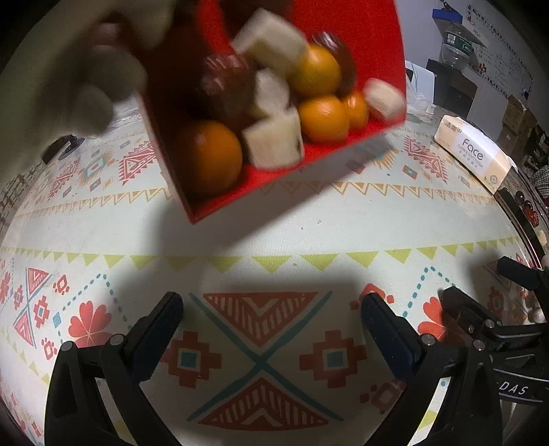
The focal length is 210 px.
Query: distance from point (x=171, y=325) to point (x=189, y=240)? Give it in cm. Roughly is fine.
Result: 6
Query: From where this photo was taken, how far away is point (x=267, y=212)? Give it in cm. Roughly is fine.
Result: 15
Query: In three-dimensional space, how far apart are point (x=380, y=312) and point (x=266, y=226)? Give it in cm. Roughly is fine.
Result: 9
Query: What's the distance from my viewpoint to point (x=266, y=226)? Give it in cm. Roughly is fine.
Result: 15
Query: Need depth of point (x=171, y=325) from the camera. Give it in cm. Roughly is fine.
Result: 9
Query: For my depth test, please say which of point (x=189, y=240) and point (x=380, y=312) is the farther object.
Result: point (x=189, y=240)
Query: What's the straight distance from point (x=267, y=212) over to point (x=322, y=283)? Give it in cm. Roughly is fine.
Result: 6
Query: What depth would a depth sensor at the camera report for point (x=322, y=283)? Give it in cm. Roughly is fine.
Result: 12
